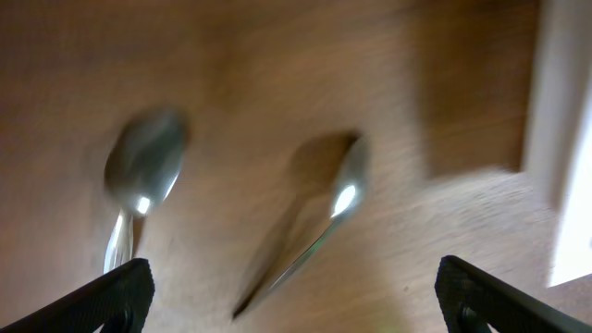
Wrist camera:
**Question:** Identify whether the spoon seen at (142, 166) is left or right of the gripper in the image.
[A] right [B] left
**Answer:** B

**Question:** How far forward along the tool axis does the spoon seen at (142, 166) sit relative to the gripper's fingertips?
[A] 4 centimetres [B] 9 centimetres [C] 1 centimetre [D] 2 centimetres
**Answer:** A

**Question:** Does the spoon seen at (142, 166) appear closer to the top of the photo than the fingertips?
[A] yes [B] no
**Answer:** A

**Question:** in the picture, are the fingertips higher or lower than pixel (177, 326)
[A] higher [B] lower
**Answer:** A

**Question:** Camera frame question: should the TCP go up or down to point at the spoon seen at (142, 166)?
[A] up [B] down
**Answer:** A

